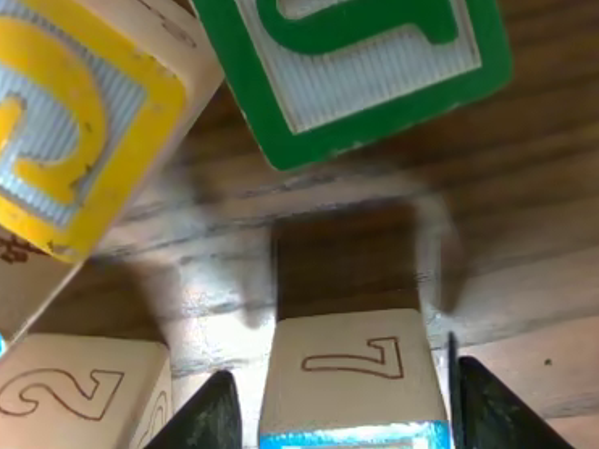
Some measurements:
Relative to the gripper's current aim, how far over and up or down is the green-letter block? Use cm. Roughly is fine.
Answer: 0 cm right; 7 cm up
